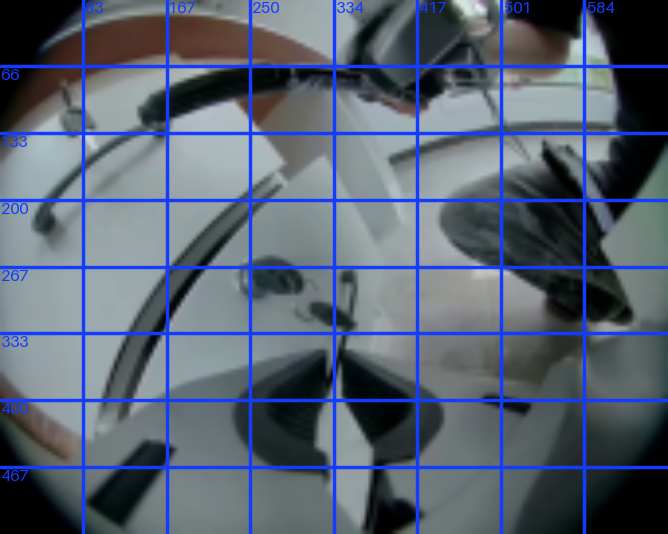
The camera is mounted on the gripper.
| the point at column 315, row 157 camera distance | 25 in |
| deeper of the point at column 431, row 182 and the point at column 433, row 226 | The point at column 431, row 182 |
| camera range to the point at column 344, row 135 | 21 in |
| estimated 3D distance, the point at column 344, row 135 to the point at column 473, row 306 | 28 in |
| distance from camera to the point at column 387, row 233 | 29 in |
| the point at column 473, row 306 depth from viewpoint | 13 in |
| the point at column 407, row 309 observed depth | 17 in |
